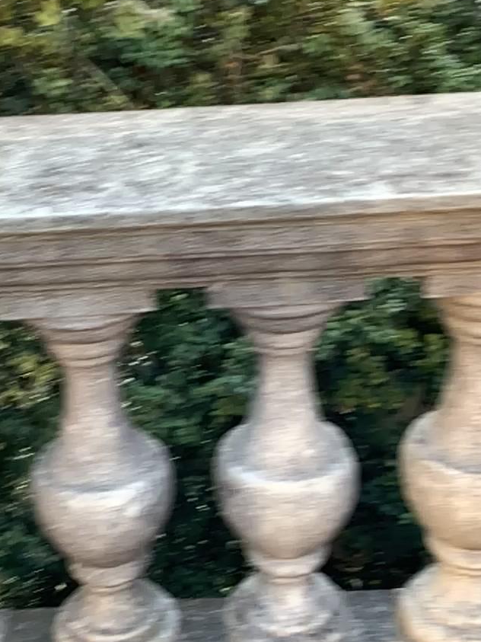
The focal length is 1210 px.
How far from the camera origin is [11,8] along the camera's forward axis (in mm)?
2187

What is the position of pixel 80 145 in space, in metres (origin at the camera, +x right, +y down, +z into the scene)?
(-0.19, -0.21, 1.44)

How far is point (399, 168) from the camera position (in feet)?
4.53

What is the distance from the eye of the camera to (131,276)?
147 centimetres

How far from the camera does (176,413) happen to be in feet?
8.58

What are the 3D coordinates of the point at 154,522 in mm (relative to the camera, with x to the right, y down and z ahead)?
(-124, 290, 1748)

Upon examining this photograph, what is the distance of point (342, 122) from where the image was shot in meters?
1.49

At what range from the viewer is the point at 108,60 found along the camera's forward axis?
247 centimetres

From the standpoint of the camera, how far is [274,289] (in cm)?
152

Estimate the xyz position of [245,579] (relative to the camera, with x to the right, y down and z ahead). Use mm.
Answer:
(8, 404, 1904)

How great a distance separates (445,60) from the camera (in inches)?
124

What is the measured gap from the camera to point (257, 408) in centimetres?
172
